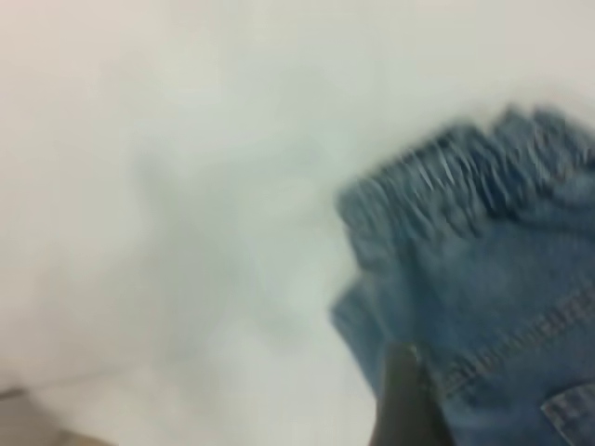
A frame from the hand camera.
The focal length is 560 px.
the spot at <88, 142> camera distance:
0.429 m
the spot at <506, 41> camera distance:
0.346 m
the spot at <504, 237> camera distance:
0.341 m
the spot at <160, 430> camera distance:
0.417 m
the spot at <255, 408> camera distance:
0.397 m
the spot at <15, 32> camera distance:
0.443 m
